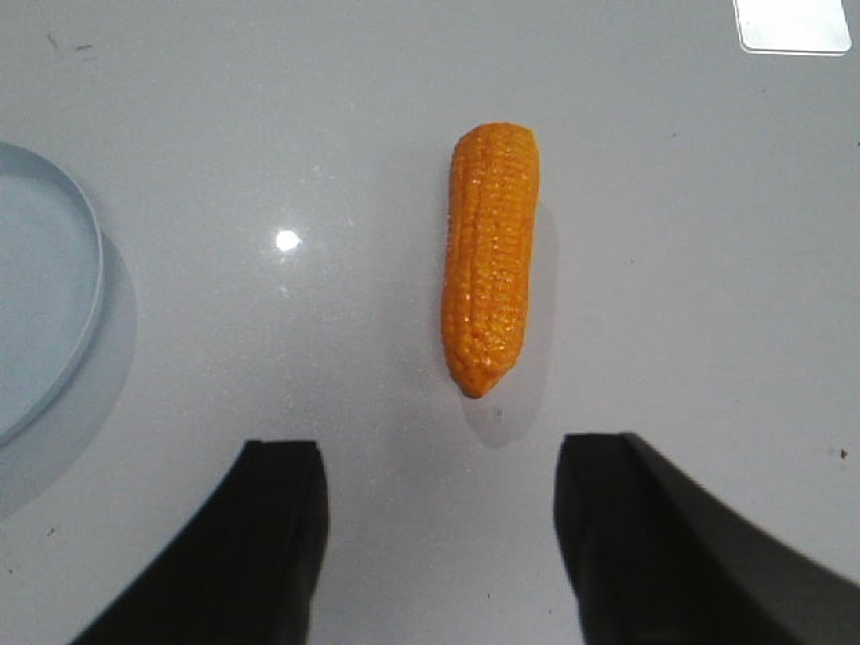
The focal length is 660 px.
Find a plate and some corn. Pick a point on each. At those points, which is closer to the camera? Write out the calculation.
Plate: pixel (51, 261), depth ≈ 34.0 cm
Corn: pixel (493, 161), depth ≈ 30.8 cm
Depths: 30.8 < 34.0
Closer to the camera: corn
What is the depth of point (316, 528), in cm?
10.3
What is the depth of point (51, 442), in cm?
30.2
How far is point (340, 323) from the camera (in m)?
0.324
